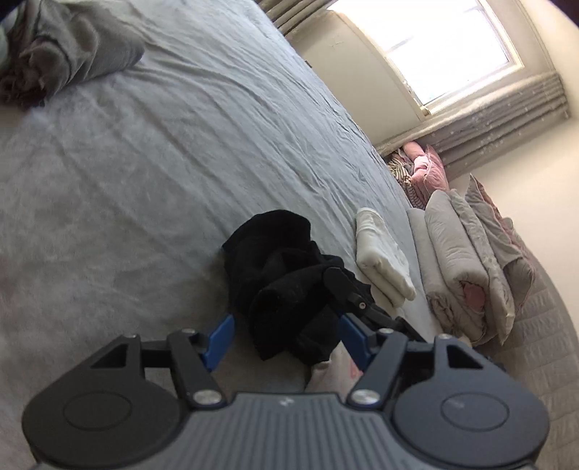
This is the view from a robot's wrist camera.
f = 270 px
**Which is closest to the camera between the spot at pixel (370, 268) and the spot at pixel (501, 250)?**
spot at pixel (370, 268)

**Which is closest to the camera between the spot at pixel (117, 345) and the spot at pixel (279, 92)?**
spot at pixel (117, 345)

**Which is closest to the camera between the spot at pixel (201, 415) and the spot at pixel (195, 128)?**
spot at pixel (201, 415)

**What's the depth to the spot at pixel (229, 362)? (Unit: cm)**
20.2

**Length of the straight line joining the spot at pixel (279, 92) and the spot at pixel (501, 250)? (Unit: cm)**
102.2

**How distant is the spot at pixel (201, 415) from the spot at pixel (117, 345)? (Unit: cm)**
5.1

